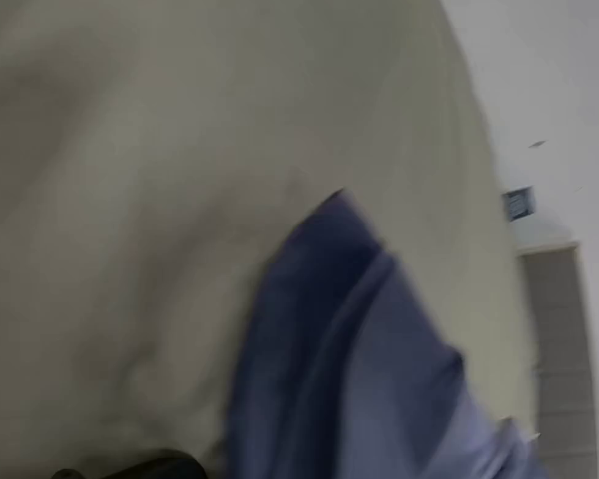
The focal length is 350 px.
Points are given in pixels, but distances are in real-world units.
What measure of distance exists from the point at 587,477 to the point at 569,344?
558mm

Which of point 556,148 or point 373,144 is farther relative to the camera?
point 556,148

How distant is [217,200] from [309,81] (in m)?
0.079

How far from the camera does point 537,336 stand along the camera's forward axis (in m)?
1.134

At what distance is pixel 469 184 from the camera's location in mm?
444

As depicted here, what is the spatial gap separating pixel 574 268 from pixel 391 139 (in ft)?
5.048

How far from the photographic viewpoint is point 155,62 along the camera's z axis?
0.291ft

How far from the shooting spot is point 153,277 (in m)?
0.084

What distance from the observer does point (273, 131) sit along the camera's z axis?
128mm

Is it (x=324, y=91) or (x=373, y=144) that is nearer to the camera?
(x=324, y=91)

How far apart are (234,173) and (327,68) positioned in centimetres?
9.0

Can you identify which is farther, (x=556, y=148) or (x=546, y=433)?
(x=556, y=148)

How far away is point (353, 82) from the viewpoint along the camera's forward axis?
18.6 cm

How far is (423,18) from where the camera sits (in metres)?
0.358

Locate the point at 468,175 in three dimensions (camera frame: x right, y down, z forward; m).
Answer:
(0.232, -0.098, 0.450)

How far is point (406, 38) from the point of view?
0.285 meters

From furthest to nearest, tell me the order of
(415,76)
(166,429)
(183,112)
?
(415,76) → (183,112) → (166,429)

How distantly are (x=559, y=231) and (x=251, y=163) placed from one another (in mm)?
1732

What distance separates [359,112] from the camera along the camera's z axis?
0.616 ft

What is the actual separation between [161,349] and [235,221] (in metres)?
0.044

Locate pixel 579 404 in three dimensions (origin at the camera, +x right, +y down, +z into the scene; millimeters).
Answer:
(1016, 601, 880)

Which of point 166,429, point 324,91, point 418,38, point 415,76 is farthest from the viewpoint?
point 418,38

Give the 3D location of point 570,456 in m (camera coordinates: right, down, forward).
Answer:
(0.928, 0.769, 0.786)
